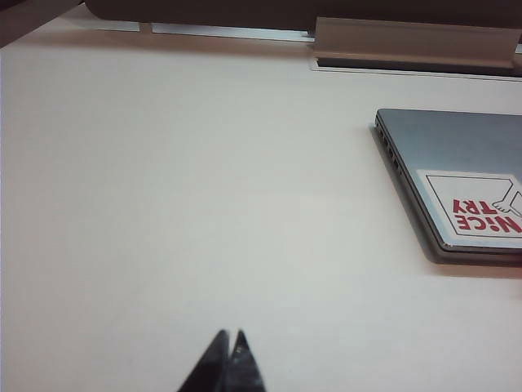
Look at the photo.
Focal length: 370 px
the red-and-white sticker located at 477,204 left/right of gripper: right
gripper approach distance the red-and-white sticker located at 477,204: 8 in
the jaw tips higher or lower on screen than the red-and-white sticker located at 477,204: lower
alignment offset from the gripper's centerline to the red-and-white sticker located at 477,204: 7 in right, 3 in down
